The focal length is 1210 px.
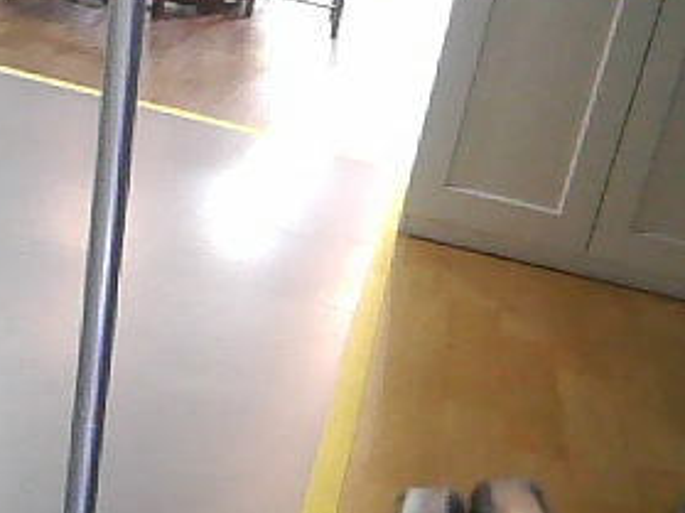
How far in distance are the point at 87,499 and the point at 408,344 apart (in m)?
1.549

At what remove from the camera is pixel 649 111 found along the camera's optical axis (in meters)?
2.929

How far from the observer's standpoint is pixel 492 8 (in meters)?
2.891

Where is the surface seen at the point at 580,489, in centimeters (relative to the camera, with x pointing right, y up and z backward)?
(41.3, -40.6, -206.7)

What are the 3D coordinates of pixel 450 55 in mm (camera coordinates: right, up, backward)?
(264, 492, -2938)

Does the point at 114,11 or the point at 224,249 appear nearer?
the point at 114,11

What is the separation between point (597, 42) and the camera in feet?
9.480

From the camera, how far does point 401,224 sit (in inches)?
122.95

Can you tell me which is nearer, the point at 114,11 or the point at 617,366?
the point at 114,11

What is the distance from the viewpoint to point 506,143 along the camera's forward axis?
301.4 cm

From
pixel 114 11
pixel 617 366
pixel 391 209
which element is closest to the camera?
pixel 114 11

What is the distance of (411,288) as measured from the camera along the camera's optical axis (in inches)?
109.45

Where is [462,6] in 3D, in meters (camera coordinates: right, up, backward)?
(0.289, 0.601, -2.882)

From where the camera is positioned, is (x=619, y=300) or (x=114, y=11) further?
(x=619, y=300)

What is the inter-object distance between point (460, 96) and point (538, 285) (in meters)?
0.508

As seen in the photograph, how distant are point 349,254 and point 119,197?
2021 mm

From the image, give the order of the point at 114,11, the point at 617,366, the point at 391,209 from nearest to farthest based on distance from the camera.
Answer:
the point at 114,11 → the point at 617,366 → the point at 391,209

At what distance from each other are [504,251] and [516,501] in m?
3.022

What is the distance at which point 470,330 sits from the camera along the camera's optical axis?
2.611 metres

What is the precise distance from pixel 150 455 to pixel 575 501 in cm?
70.5

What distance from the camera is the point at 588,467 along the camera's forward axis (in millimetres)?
2136

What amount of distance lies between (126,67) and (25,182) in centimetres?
219.4

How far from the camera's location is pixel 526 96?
9.721 ft
